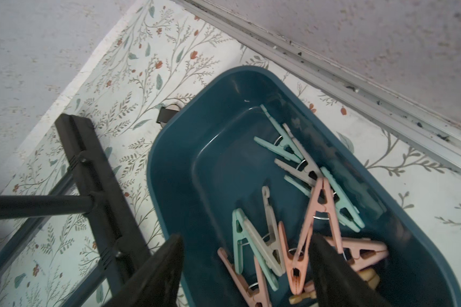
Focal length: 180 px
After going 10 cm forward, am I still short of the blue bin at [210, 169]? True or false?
True
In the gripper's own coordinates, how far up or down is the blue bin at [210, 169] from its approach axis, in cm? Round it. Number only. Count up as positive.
-4
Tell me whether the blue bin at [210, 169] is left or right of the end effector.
left
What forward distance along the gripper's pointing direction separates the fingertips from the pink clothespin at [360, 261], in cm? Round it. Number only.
3
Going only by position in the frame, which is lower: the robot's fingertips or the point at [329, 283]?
The point at [329, 283]
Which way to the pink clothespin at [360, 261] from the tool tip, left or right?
right
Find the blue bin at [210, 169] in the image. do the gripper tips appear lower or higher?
Lower
